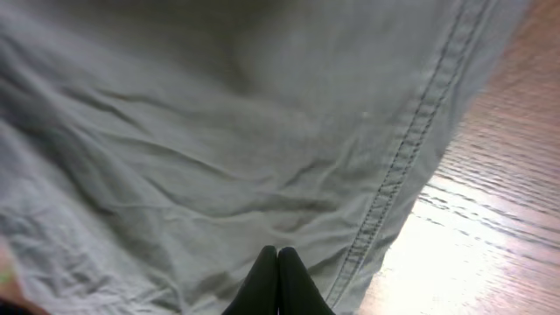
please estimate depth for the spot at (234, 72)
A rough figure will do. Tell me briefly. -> Depth: 142 millimeters.
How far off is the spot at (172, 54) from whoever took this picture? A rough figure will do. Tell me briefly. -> Roughly 146 millimeters.
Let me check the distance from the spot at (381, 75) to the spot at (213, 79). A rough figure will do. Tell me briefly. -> It's about 82 millimeters.
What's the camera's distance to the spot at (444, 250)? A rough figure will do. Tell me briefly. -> About 163 millimeters.
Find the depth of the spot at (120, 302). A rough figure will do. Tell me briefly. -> Approximately 254 millimeters.
